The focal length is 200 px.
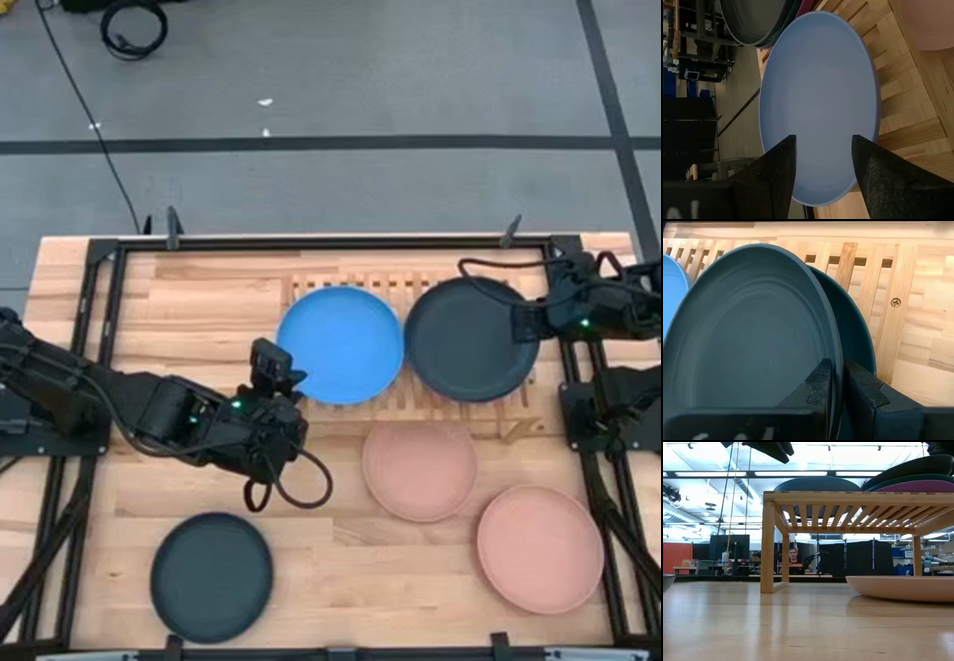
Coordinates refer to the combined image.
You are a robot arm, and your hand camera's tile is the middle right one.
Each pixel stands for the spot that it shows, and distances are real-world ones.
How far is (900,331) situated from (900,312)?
0.058ft

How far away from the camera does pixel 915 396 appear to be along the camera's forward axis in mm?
289

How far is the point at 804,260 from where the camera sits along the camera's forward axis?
0.219 m

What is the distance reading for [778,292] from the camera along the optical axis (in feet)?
0.474

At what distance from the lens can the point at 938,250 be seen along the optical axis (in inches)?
12.49

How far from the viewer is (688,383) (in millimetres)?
176

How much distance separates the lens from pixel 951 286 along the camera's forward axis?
0.298m

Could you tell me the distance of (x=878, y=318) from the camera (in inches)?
6.88

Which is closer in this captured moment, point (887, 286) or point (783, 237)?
point (887, 286)

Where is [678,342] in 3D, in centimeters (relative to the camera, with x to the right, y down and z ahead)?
(-11.5, 1.0, 18.1)

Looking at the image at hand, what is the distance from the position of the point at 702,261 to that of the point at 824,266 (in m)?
0.181

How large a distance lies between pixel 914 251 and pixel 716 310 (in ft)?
0.605

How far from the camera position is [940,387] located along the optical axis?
0.914ft

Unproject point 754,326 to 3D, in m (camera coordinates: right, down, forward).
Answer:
(-0.042, -0.003, 0.158)

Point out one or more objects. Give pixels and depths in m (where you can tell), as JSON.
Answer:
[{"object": "dark plate", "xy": [749, 337], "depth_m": 0.159}, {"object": "teal plate", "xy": [860, 343]}]

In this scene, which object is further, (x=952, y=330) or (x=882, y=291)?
(x=952, y=330)

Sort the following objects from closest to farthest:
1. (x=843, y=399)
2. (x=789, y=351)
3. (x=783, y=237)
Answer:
(x=843, y=399) → (x=789, y=351) → (x=783, y=237)
